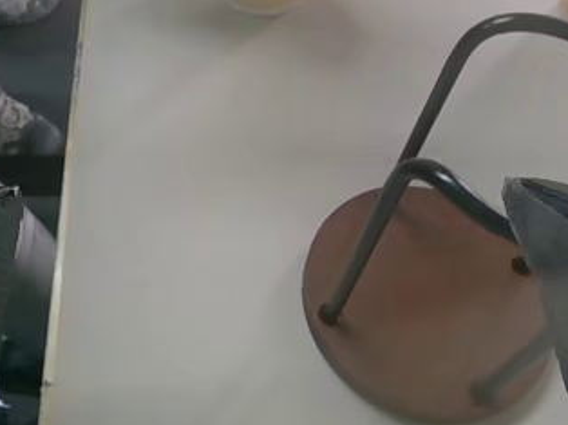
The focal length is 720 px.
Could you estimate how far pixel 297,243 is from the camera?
32.7cm
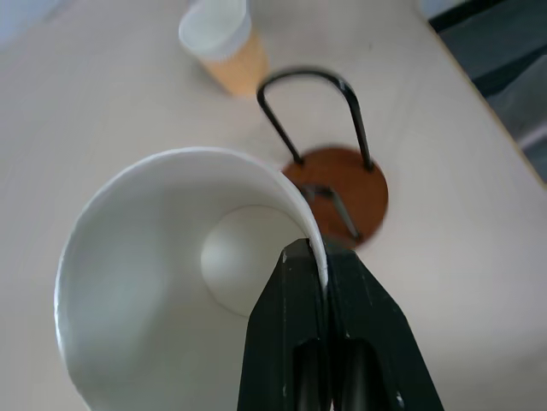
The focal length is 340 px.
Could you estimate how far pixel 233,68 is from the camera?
33.3cm
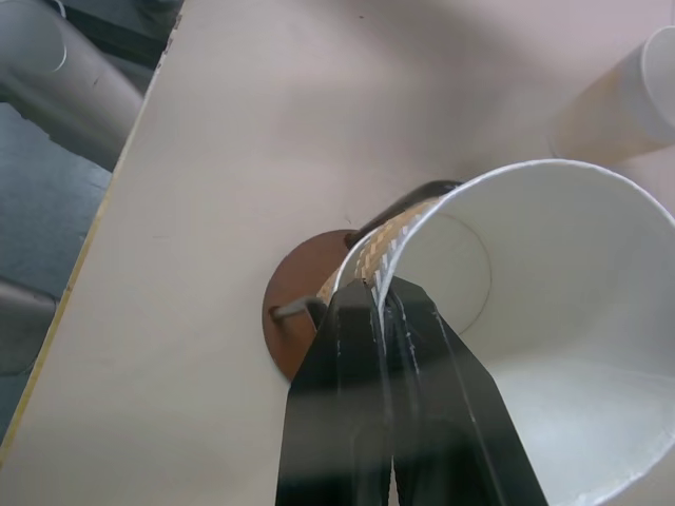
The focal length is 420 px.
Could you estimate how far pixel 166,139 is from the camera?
25.5cm
